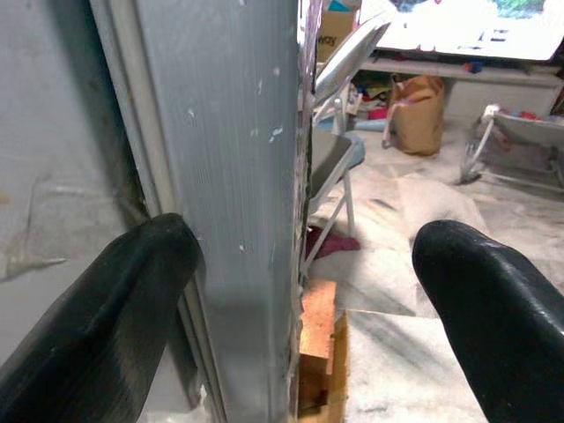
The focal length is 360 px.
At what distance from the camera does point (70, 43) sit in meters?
0.070

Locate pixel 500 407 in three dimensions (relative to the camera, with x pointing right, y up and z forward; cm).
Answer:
(4.1, -3.7, 6.8)

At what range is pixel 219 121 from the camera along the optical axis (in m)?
0.077

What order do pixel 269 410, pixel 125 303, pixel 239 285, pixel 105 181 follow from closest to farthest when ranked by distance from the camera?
pixel 125 303, pixel 105 181, pixel 239 285, pixel 269 410

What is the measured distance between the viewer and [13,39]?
66 millimetres

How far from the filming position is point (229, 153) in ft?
0.269

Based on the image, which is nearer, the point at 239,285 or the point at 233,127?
the point at 233,127

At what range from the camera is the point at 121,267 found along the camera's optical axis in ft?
0.225

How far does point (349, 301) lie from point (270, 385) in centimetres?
95.2

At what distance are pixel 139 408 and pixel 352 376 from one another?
921mm

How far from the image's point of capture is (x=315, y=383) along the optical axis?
784 mm

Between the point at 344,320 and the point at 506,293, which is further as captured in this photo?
the point at 344,320

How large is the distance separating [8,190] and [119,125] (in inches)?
1.27

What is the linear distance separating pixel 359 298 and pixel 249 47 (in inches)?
41.95

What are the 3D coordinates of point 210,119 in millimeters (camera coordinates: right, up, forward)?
(-16, 20, 77)

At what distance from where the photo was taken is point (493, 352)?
7.0cm

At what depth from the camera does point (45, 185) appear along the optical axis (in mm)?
84

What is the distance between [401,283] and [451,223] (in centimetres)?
109.6

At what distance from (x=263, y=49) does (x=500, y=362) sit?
0.076 metres

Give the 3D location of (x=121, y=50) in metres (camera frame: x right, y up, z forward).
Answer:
(-0.032, 0.031, 0.069)

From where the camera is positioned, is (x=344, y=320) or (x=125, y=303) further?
(x=344, y=320)

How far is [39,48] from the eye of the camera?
6.8 centimetres

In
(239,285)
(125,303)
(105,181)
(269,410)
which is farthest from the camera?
(269,410)
